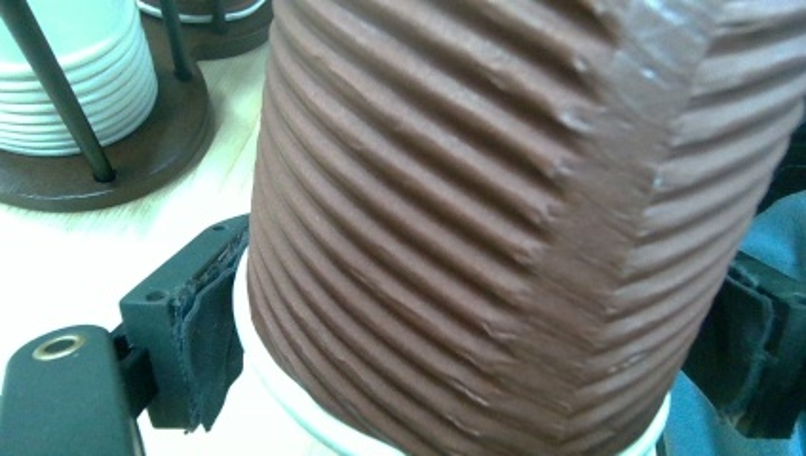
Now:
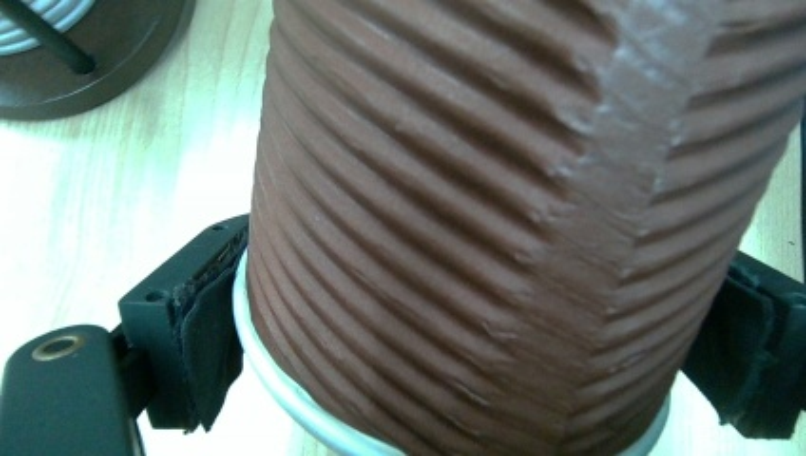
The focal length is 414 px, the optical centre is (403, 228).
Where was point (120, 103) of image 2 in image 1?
[121, 210]
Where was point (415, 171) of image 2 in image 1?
moved
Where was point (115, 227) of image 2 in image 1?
[78, 315]
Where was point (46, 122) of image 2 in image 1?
[45, 213]
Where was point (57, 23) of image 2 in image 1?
[102, 140]
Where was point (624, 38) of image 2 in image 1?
moved
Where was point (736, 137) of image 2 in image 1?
on the gripper
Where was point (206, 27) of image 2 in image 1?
[213, 166]
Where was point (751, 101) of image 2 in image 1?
on the gripper
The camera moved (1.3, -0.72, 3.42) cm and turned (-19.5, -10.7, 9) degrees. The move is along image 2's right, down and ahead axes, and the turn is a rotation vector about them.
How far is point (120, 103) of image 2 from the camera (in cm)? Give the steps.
In image 1: (121, 210)
Lens distortion: small
With the camera's turn undone = (121, 210) rotated by (19.5, 10.7, -9) degrees = (201, 109)
Disparity in x = 201 - 120 = 81 px
Pixels from centre = 201 - 403 = -202 px
Depth = (focal length × move right - pixels from centre × move ahead) / disparity = (414 × 1.3 - (-202) × 3.42) / 81 = (538.2 - (-690.84)) / 81 = 1229.04 / 81 = 15.2 cm
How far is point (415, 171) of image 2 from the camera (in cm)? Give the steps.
In image 1: it moved, so can't triangulate
Depth by eye ≈ 4.4 cm
